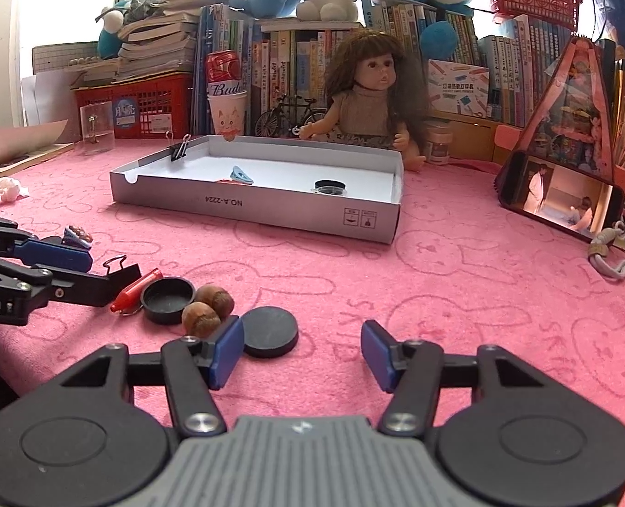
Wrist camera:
- Need to know the nearer one: the grey cardboard tray at (262, 214) or the black disc at (269, 332).
- Out of the grey cardboard tray at (262, 214) and the black disc at (269, 332), closest to the camera is the black disc.
- how far is the grey cardboard tray at (262, 214) from the black disc at (269, 332) in real life
- The 3D distance between the black disc at (269, 332) and the grey cardboard tray at (262, 214) comes to 14.4 centimeters.
- Camera-to-black lid at (168, 299) range?
- The black lid at (168, 299) appears at a camera distance of 19.6 centimeters.
- What's the depth of the point at (262, 58) in this frame?
- From where the picture was taken, the point at (262, 58) is about 62.7 centimeters away.
- Compared to the point at (293, 199), how much farther from the lens is the point at (332, 35)?
- Seen from the camera, the point at (332, 35) lies further off than the point at (293, 199) by about 29.6 centimeters.
- Between the point at (451, 55) and the point at (575, 341), what's closest to the camera?
- In the depth comparison of the point at (451, 55) and the point at (575, 341), the closer one is the point at (575, 341).
